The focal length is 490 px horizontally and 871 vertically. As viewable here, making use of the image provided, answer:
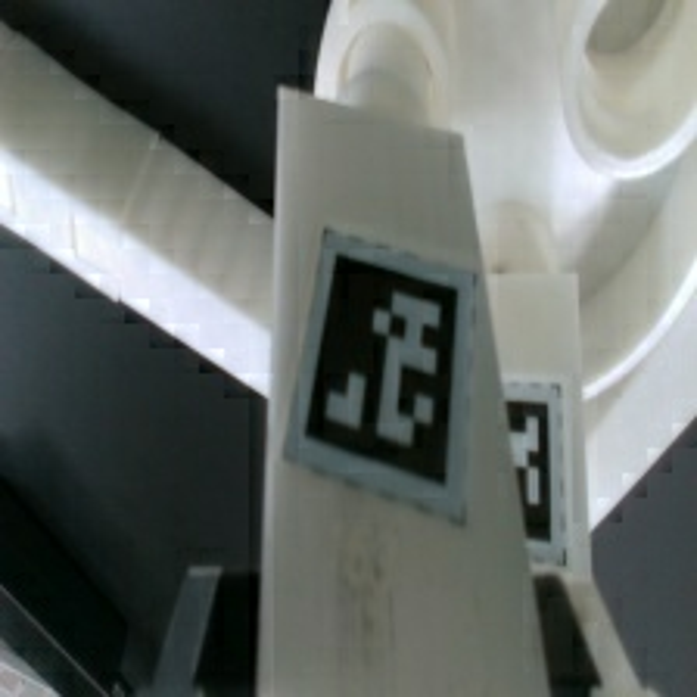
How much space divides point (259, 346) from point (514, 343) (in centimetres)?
8.4

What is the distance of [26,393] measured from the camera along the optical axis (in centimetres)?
26.3

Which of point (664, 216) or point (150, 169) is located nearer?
point (664, 216)

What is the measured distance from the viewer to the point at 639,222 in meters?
0.14

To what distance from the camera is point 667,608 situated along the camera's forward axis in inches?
9.40

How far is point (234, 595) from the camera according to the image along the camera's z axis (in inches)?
3.16

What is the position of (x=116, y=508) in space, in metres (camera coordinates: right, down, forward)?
(-0.143, 0.056, 0.299)

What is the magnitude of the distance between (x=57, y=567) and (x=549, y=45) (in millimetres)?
348

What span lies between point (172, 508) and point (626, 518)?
0.775ft

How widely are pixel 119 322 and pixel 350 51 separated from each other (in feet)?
0.50

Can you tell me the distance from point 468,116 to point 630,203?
0.162 feet

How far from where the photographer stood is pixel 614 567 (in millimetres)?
233

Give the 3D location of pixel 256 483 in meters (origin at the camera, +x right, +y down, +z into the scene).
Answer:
(-0.051, 0.042, 0.260)

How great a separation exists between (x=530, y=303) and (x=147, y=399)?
19.0cm

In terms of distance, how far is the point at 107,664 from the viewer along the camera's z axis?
36.2 centimetres

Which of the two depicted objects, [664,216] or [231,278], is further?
[231,278]

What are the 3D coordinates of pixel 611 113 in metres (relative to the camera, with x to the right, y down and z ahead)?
(0.066, -0.033, 0.127)

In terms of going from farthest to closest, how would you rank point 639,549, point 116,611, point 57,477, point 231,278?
point 116,611 > point 57,477 > point 639,549 > point 231,278

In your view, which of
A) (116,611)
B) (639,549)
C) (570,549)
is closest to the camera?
(570,549)

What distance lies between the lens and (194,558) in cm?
30.8

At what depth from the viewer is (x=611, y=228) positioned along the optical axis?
0.15m

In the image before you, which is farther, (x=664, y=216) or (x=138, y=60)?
(x=138, y=60)

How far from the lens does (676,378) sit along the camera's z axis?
14.2 cm
